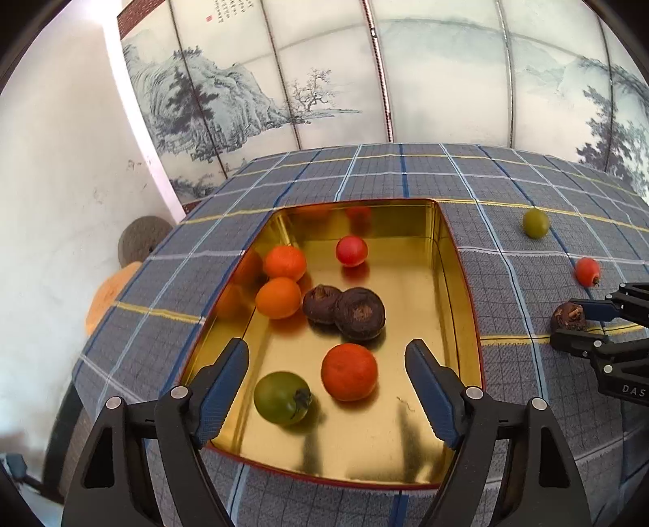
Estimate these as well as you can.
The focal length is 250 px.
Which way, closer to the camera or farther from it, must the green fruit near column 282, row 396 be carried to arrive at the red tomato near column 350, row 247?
Farther.
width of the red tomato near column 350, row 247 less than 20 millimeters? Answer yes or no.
No.
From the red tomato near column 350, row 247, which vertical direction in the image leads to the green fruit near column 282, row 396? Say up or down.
Down.
